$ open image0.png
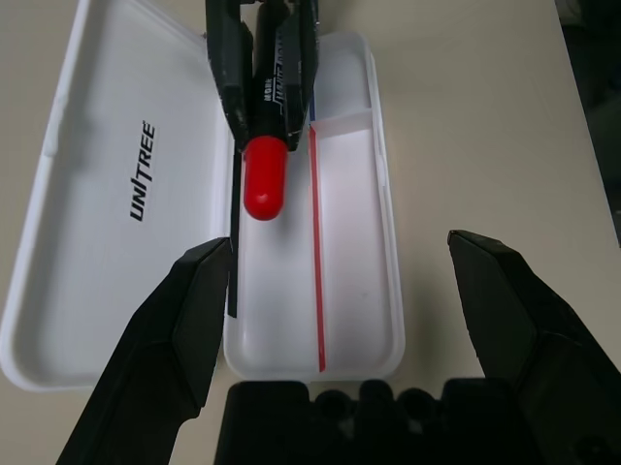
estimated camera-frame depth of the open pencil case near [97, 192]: 16.7cm.
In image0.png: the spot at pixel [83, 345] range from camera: 14.8cm.
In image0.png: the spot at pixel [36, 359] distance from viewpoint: 13.4cm.
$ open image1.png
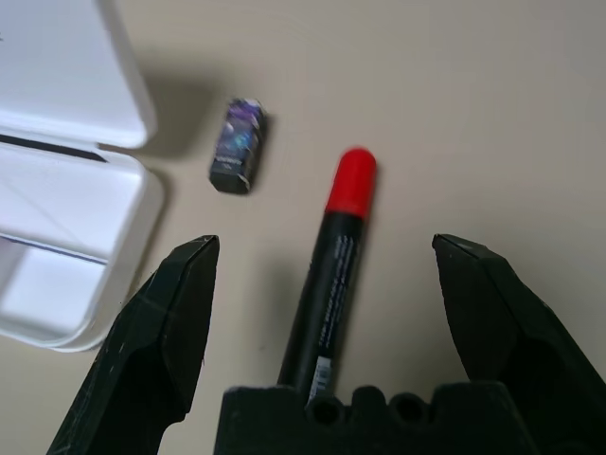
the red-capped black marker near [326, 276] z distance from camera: 14.0cm.
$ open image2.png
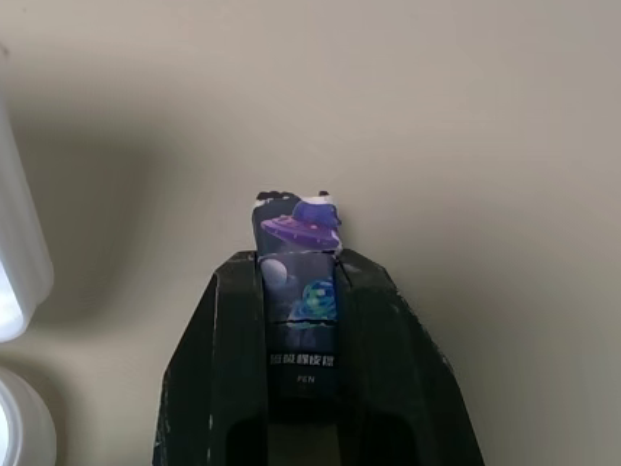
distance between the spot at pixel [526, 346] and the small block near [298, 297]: 4.8cm.
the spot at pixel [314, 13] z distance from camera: 14.2cm.
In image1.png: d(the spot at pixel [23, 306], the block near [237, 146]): 11.8cm.
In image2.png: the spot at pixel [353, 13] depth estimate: 14.3cm.
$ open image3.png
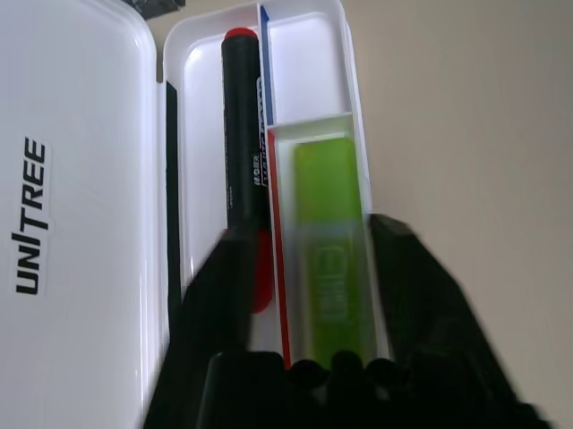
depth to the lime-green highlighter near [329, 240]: 13.8cm.
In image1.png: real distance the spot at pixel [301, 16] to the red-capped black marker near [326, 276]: 15.3cm.
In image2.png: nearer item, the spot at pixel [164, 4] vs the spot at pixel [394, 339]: The spot at pixel [394, 339].
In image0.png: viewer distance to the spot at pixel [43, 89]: 32.4cm.
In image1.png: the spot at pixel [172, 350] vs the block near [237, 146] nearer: The spot at pixel [172, 350].
